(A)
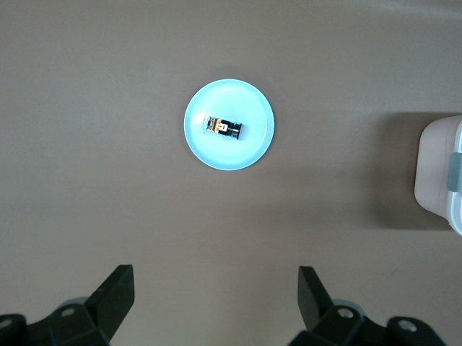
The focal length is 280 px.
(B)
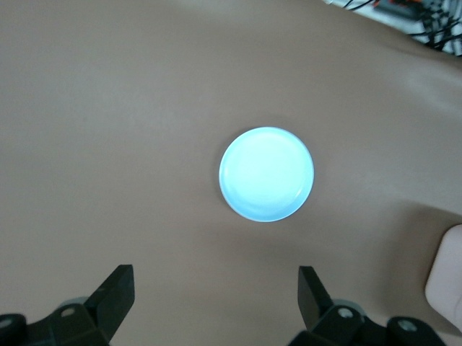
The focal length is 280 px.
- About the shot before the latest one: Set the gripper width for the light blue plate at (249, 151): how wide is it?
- 18.7 cm
